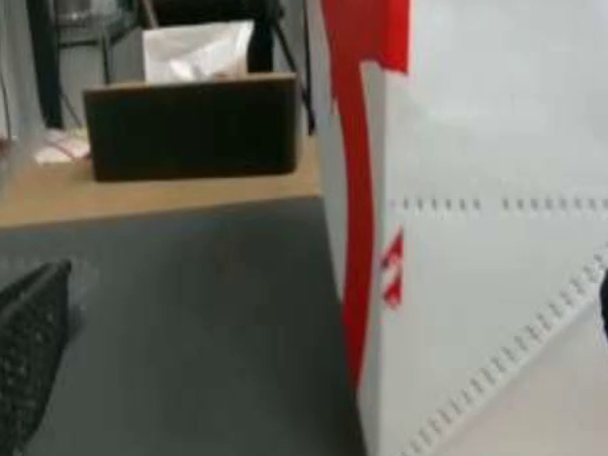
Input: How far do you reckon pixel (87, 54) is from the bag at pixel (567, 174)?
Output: 1795 millimeters
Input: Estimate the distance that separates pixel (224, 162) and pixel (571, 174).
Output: 513 millimeters
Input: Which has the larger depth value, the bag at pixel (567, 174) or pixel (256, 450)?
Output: Pixel (256, 450)
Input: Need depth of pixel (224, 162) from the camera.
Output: 693 millimeters
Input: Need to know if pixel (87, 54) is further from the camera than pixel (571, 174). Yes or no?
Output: Yes
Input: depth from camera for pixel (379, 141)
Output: 221 millimeters
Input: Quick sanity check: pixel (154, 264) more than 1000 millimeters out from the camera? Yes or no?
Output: No
